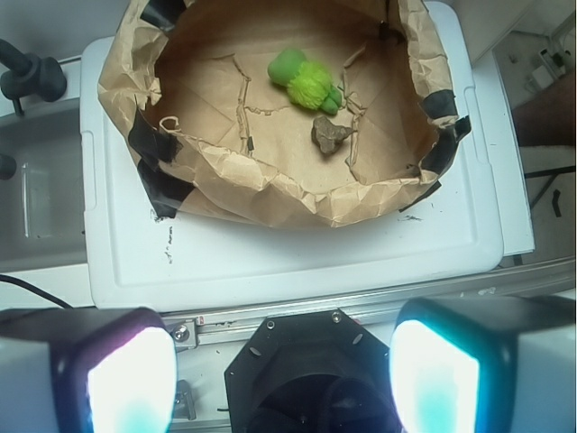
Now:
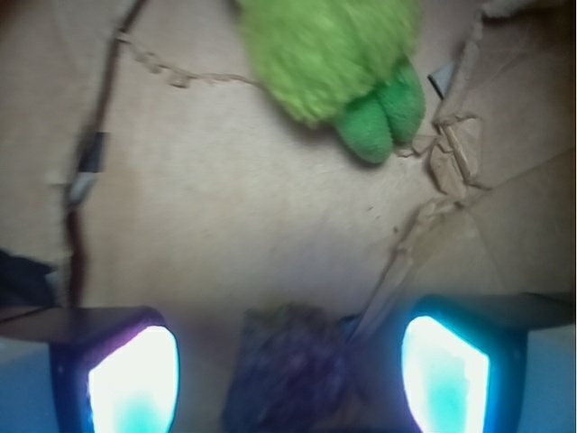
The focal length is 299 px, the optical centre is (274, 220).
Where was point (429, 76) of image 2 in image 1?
[337, 86]
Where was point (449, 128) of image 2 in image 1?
[349, 97]
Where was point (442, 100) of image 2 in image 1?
[343, 91]
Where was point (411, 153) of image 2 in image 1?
[342, 108]
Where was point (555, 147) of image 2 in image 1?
[379, 90]
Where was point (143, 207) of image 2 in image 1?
[273, 153]
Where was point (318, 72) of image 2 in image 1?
[316, 94]
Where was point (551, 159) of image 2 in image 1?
[379, 93]
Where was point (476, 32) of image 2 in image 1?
[345, 71]
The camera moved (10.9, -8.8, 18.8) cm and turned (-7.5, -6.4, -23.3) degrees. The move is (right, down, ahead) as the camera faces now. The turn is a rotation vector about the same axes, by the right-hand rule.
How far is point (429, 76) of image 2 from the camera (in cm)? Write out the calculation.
Same point in image 1: (337, 86)
Lens distortion: too large to triangulate
Estimated depth: about 8.5 cm
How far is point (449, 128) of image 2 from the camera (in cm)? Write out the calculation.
Same point in image 1: (349, 97)
Lens distortion: too large to triangulate
Estimated depth: about 8.3 cm
